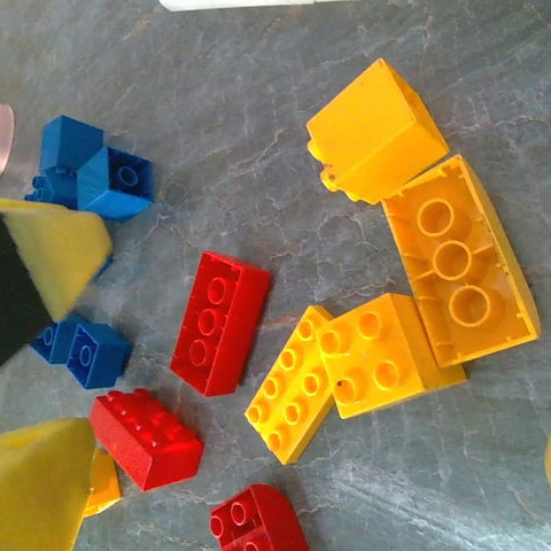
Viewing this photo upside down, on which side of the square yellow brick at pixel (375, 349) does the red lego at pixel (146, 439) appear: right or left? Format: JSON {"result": "right"}
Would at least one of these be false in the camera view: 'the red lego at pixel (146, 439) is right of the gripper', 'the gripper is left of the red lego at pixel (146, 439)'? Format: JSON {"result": "yes"}
